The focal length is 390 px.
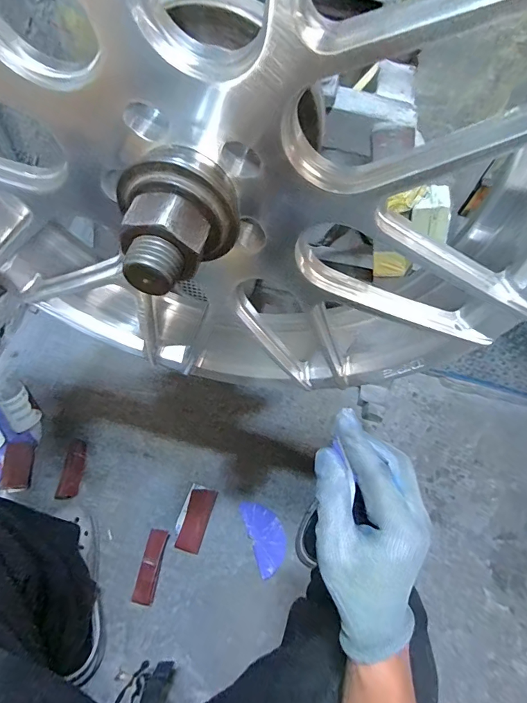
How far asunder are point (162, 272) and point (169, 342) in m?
0.24

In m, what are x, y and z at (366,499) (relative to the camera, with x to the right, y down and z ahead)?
(0.077, 0.111, 0.296)

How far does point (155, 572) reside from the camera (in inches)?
29.30

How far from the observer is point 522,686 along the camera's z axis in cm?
73.2

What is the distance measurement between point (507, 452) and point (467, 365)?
233mm

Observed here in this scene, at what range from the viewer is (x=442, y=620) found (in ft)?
2.53

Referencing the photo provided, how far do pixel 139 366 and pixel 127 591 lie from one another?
456 mm

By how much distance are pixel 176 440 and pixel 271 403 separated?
234 millimetres

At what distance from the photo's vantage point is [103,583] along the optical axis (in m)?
0.73

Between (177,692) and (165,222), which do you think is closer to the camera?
(165,222)

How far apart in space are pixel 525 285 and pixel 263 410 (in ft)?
2.31

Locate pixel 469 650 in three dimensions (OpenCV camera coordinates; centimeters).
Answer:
(39.2, 56.9, 75.0)

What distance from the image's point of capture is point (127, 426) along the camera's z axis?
0.88 metres

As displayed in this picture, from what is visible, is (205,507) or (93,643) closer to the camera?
(93,643)

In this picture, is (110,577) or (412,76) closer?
(412,76)

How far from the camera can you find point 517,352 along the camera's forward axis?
1.08 metres

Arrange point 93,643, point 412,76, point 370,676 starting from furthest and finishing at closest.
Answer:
point 93,643 → point 412,76 → point 370,676

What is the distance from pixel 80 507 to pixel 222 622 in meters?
0.35

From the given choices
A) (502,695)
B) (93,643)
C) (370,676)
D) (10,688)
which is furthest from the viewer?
(502,695)

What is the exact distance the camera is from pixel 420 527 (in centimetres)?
28.6

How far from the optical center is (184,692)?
26.28 inches

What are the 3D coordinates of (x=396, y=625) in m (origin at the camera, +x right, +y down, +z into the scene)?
(0.097, 0.199, 0.288)

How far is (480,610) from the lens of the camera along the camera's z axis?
0.79 m
